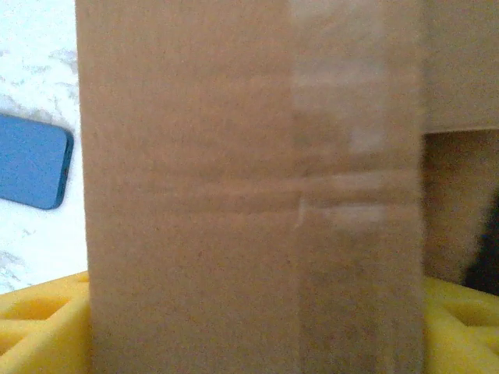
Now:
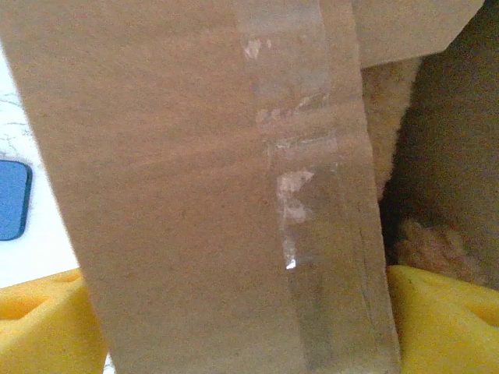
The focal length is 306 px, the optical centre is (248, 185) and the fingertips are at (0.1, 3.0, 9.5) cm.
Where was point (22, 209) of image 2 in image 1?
[59, 179]
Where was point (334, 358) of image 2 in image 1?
out of view
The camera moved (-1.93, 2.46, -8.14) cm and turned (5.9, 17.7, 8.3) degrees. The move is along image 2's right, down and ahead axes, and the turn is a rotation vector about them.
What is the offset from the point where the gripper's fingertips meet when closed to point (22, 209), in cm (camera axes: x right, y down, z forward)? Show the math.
In image 1: (59, 179)
Lens distortion: small
With the camera's turn undone = (59, 179) rotated by (-5.9, -17.7, -8.3) degrees = (-107, 258)
Shift in x = -107 − 22 = -129 px
Pixels from centre = -107 − 248 = -355 px
Depth = (focal length × move right − pixels from centre × move ahead) / shift = (306 × (-1.93) − (-355) × (-8.14)) / (-129) = (-590.58 − 2889.7) / (-129) = -3480.28 / (-129) = 27.0 cm
Right of the camera ≈ -20.2 cm
Down from the camera ≈ 2.2 cm
Offset = (right, down, depth) − fingertips = (-20.2, 2.2, 27.0) − (0.1, 3.0, 9.5) = (-20.3, -0.8, 17.5) cm
Between the fingers? no
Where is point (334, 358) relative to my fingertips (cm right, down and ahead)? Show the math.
In image 1: out of view, so can't triangulate
Depth ≈ 7.7 cm
Right of the camera = (x − centre x) × depth / focal length = (334 − 248) × 7.7 / 306 = 2.2 cm
Down from the camera = (y − centre y) × depth / focal length = (358 − 185) × 7.7 / 306 = 4.4 cm
Offset = (right, down, depth) − fingertips = (2.2, 4.4, 7.7) − (0.1, 3.0, 9.5) = (2.1, 1.4, -1.8) cm
Between the fingers? maybe
